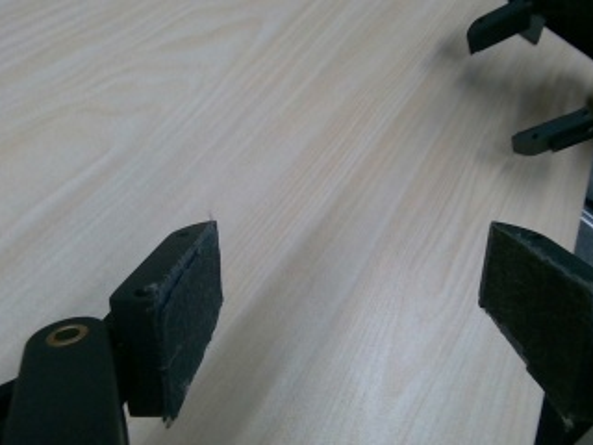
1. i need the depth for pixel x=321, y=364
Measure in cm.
16.4 cm
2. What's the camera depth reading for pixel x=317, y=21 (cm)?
27.0 cm
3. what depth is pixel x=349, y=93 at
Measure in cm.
24.5 cm
